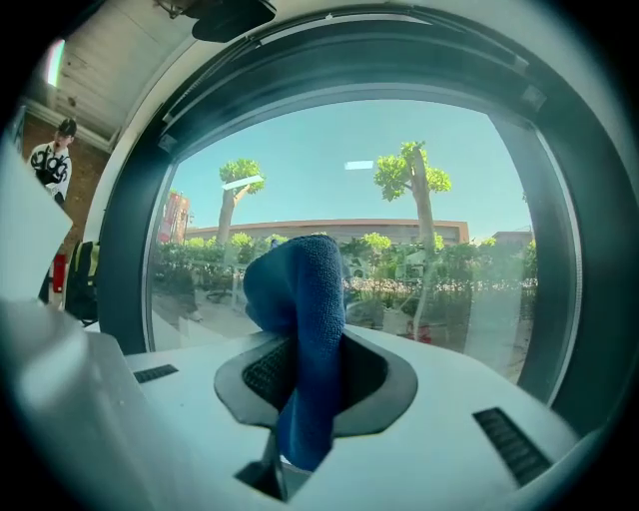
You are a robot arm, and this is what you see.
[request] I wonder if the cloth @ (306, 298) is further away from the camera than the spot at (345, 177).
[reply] No
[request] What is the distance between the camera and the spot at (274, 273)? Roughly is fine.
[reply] 99 millimetres
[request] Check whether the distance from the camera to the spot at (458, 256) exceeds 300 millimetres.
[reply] No
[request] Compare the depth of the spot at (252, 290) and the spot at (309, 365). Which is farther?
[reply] The spot at (252, 290)
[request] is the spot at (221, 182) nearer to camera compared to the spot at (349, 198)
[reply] No
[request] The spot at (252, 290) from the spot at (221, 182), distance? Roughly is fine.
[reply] 280 millimetres
